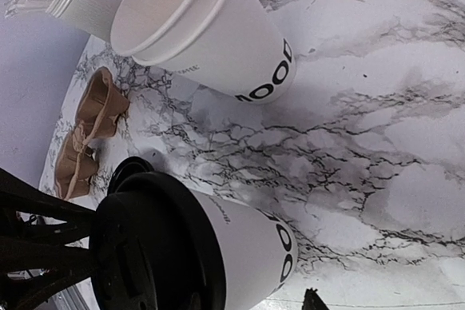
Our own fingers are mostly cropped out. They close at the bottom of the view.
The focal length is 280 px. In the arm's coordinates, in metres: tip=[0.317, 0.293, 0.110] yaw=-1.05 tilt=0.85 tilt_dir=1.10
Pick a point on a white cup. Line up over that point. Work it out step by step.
White cup: pixel (203, 29)
Going straight down, the gripper lands at: (329, 268)
Error right in the picture ~ -0.020 m
Error up in the picture ~ 0.124 m
Picture right, in the arm's axes = (cos(yaw), sin(yaw)) = (cos(-1.05), sin(-1.05)) = (0.498, -0.867)
Picture up, in the arm's axes = (-sin(yaw), cos(yaw)) = (0.867, 0.498)
Move = error right * picture right + error up * picture up = -0.020 * (0.498, -0.867) + 0.124 * (0.867, 0.498) = (0.098, 0.079) m
Target = tip + move = (0.317, 0.293) + (0.098, 0.079) = (0.415, 0.372) m
Length of the move = sqrt(0.098**2 + 0.079**2) = 0.126 m
Lined up before the move (within 0.02 m)? 0.126 >= 0.02, so no
